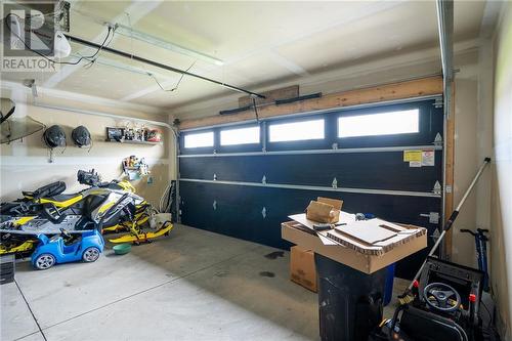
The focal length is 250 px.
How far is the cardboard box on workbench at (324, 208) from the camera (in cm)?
184.8
